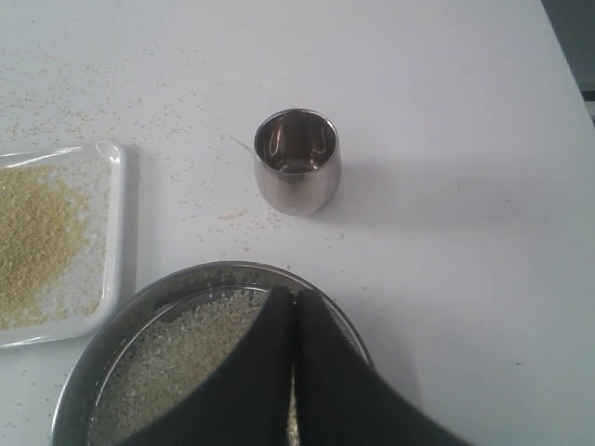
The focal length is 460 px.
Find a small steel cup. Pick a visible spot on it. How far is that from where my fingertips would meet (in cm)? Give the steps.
Where the fingertips would meet: pixel (294, 326), depth ≈ 12.0 cm
Small steel cup: pixel (296, 141), depth ≈ 40.5 cm
Forward = object depth − fingertip depth = 40.5 − 12.0 = 28.5 cm
Right of the fingertips ≈ 0.0 cm
Down from the fingertips ≈ -8.7 cm
Distance = √(forward² + right² + down²) = √(28.5² + 0.0² + (-8.7)²) = 29.8 cm
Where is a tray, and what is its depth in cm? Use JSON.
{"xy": [71, 306], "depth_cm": 38.7}
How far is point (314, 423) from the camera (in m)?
0.07
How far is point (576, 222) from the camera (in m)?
0.40
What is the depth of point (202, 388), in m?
0.07
